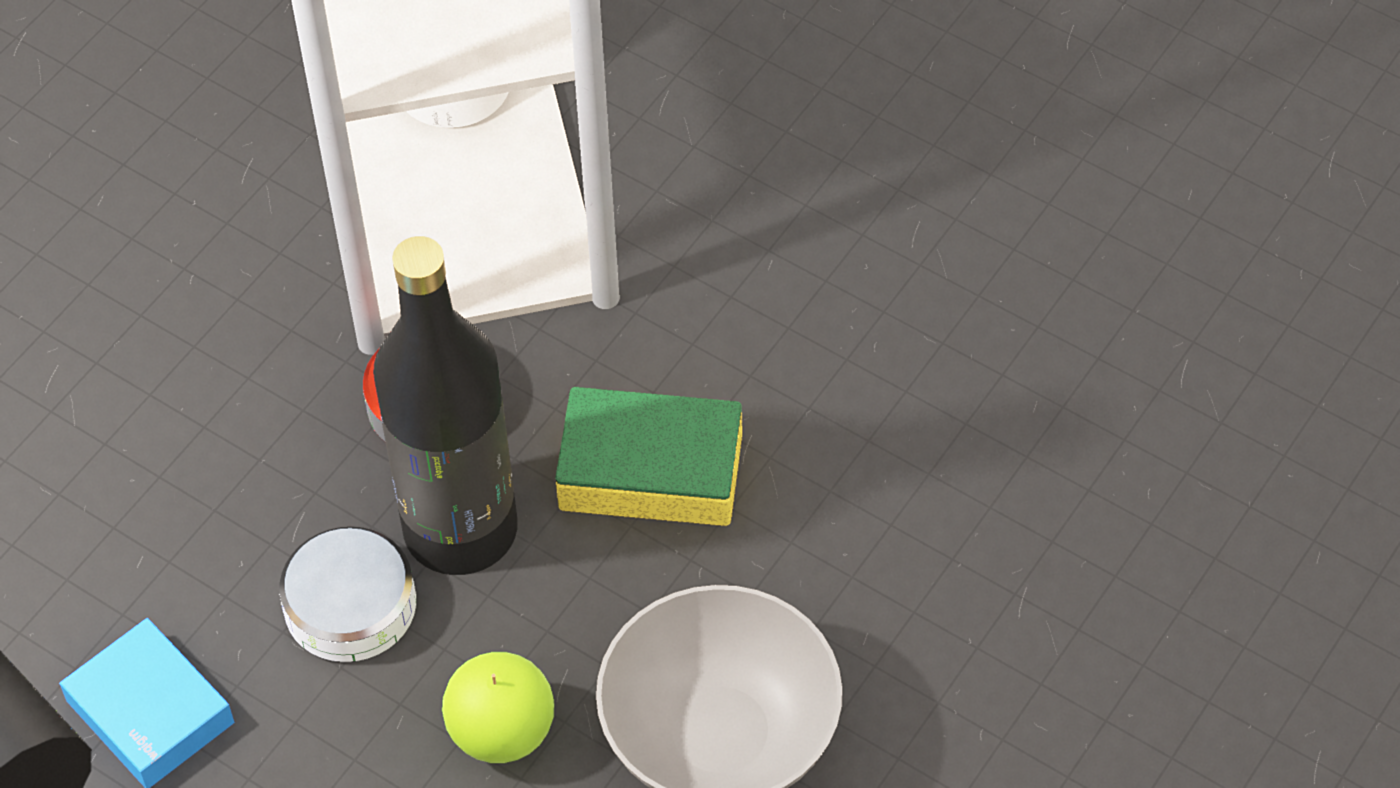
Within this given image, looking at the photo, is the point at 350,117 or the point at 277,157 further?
the point at 277,157

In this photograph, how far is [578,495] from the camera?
79.86 inches

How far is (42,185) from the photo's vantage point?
220.5 cm

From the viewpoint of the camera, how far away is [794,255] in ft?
7.088

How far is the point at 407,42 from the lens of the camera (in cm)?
195.0

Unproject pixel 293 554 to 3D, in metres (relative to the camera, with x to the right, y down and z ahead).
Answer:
(-0.261, 0.103, 1.995)

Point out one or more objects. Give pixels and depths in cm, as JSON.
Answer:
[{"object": "box", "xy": [147, 703], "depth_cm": 194.5}, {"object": "sponge", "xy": [649, 456], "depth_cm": 202.5}]

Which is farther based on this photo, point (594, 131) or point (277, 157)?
point (277, 157)

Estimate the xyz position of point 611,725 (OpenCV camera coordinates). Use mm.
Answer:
(-55, 205, 1918)

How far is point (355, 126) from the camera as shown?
2.219 meters

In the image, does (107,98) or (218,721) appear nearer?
(218,721)

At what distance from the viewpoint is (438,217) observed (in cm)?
217.3

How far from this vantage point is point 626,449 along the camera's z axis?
6.654 feet

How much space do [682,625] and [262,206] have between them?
46.7 centimetres

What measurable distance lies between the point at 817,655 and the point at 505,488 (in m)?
0.226

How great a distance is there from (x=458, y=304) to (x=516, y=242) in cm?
6.5

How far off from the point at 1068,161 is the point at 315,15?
0.618 m

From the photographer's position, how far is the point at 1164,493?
80.66 inches
